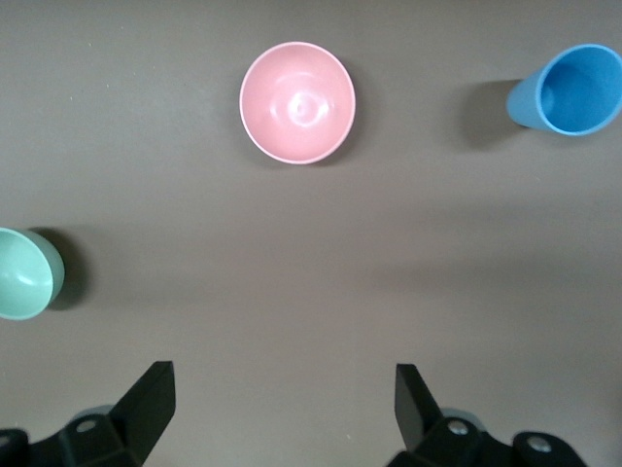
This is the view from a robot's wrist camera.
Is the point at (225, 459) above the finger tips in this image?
No

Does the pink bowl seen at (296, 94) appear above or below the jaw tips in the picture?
Above

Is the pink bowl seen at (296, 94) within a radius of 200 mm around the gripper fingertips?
No

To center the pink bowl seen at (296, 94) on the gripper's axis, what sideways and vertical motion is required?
Left 7 mm; up 199 mm

